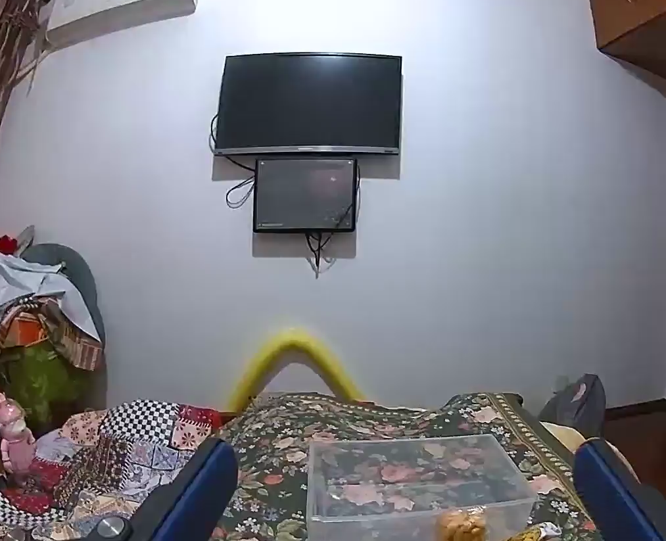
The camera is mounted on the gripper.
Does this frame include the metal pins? no
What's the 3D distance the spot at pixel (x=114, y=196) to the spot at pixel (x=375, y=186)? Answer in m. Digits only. 1.14
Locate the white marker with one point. not in the image
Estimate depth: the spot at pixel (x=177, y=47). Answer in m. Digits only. 1.55
